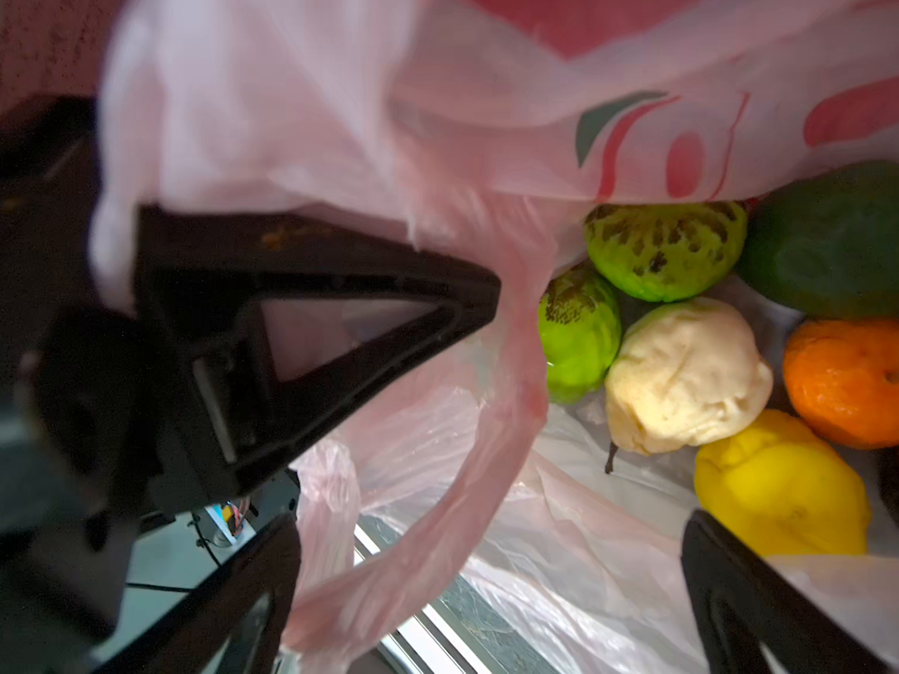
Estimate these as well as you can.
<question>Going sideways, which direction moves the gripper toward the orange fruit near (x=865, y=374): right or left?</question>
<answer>right</answer>
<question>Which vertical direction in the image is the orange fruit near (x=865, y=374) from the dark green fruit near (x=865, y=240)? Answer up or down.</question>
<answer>down</answer>
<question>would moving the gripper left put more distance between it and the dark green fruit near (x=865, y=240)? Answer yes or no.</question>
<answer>yes</answer>
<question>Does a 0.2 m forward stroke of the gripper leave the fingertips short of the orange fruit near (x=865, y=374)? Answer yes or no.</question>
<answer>no</answer>
